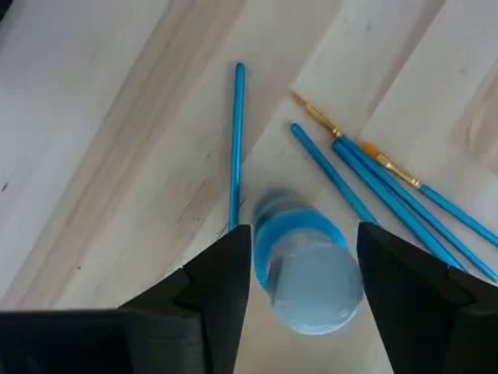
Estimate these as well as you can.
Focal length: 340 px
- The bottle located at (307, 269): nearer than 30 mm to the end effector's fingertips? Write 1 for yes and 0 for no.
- 1
